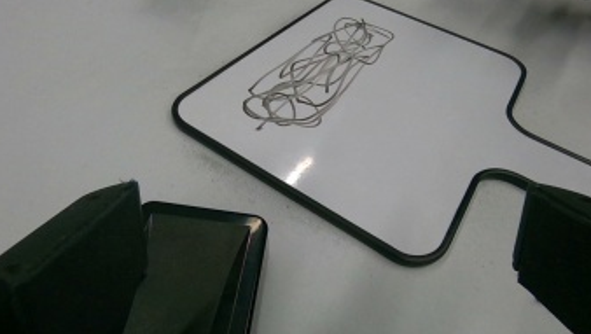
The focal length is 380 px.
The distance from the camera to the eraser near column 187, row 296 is 11.9 cm.
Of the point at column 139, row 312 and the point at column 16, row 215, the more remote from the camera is the point at column 16, row 215.
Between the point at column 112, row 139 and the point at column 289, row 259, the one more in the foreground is the point at column 289, row 259.
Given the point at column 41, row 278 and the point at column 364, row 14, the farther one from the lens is the point at column 364, row 14.
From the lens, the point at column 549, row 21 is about 33.4 cm away.
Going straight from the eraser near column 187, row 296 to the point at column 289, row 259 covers 5.4 cm.
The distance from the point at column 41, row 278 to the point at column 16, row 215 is 13.8 cm.
